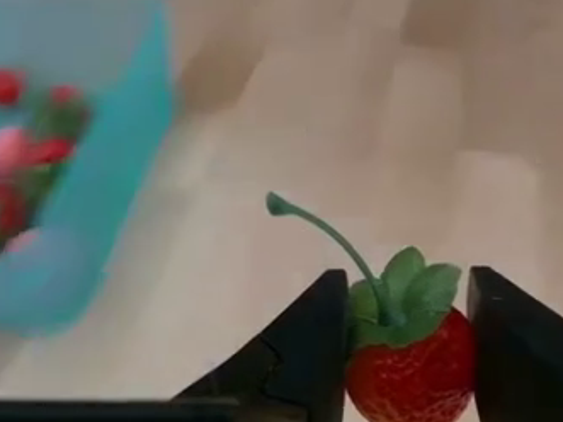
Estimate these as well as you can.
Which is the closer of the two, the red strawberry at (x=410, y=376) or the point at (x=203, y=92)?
The red strawberry at (x=410, y=376).
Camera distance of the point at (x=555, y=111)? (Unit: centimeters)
33.0 cm.
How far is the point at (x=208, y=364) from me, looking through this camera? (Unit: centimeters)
24.6 cm.
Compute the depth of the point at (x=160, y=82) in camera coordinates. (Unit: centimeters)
32.9 cm.
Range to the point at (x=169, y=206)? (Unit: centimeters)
31.0 cm.
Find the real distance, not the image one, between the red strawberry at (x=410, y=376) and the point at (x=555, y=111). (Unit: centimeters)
30.0 cm.
